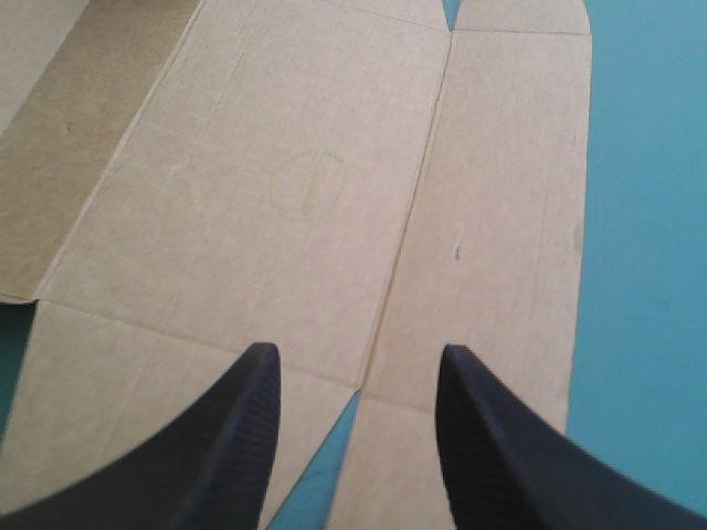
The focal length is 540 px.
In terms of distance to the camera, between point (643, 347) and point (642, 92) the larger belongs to point (642, 92).
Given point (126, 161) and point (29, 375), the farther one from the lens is point (126, 161).
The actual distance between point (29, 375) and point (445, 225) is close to 24.2 cm.
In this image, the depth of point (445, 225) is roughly 33.0 cm.
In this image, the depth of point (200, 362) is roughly 28.1 cm.
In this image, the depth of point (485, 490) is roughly 8.5 cm.
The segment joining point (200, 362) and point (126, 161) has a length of 14.8 cm.
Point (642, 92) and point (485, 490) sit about 37.4 cm from each other.
